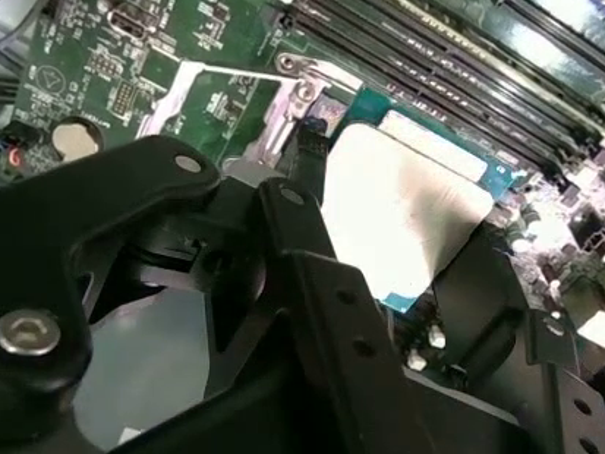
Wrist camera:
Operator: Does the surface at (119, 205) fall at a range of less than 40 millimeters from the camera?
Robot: no
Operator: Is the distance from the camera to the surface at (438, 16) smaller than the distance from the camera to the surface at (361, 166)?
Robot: no
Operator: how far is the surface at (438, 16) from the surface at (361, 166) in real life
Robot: The distance from the surface at (361, 166) to the surface at (438, 16) is 123 millimeters.
